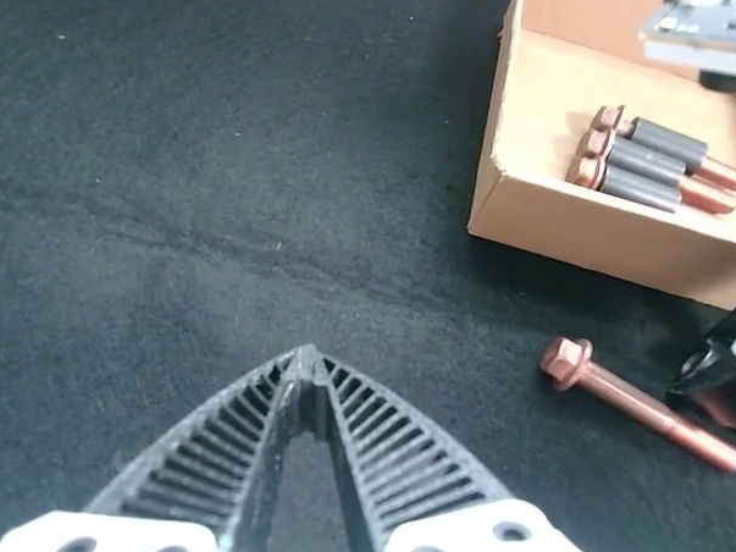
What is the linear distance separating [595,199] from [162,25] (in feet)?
0.666

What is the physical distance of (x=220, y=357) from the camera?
179mm

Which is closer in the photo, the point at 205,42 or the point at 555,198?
the point at 555,198

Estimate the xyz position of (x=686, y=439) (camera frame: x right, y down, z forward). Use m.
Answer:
(0.105, 0.054, 0.182)

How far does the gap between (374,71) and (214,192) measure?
3.88 inches

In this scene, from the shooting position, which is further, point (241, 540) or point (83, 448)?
point (83, 448)

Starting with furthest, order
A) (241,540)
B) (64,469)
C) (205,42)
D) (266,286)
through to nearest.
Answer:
(205,42), (266,286), (64,469), (241,540)

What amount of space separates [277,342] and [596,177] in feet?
0.458

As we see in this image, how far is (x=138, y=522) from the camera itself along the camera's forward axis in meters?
0.074

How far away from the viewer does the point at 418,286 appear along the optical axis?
0.202 m

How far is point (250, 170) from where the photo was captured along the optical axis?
219 mm

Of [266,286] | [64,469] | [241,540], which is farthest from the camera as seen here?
[266,286]

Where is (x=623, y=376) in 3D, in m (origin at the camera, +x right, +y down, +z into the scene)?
(0.090, 0.036, 0.194)

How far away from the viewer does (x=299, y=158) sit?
0.738ft

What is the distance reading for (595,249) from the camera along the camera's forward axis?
20.4 cm

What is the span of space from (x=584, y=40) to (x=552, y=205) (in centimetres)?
13.8

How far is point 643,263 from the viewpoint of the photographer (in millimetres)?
204

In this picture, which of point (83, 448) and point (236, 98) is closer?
point (83, 448)

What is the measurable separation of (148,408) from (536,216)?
0.143 m

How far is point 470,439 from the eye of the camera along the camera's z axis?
0.176m

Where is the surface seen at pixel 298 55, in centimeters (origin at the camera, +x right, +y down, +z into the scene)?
(-3.2, -10.1, 25.5)

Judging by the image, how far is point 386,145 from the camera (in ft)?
0.768
